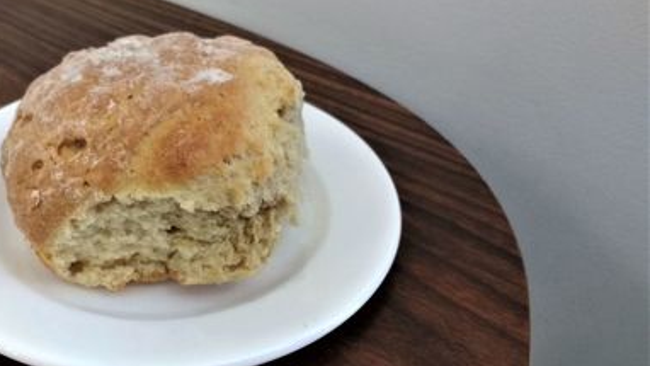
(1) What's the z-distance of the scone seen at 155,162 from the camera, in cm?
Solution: Its depth is about 37.4 cm.
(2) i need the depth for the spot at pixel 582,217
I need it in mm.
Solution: I'd estimate 515 mm.
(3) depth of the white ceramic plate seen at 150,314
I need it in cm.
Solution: Estimated at 38.5 cm.
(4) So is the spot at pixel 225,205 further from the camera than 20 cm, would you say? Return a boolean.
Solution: True
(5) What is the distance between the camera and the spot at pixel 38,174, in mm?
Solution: About 389 mm.
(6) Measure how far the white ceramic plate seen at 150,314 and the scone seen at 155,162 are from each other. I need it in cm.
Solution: They're about 5.1 cm apart.
